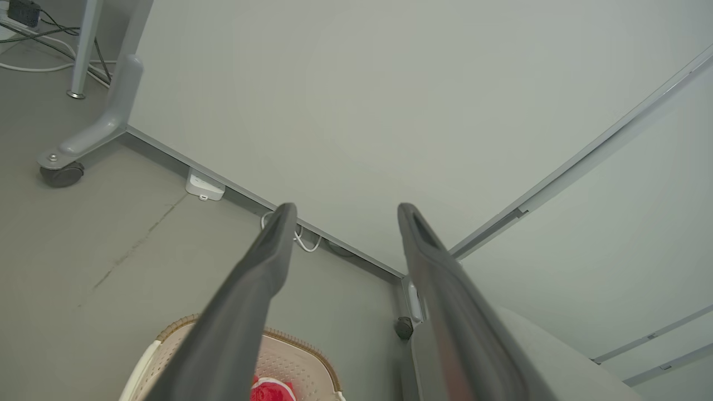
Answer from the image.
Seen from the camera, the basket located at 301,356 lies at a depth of forty-six centimetres.
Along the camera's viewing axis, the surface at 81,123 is sixty-four centimetres out.
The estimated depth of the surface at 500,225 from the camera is eighty-three centimetres.
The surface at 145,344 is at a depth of forty-four centimetres.
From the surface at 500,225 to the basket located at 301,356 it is sixty-seven centimetres.
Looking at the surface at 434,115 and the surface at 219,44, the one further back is the surface at 434,115.
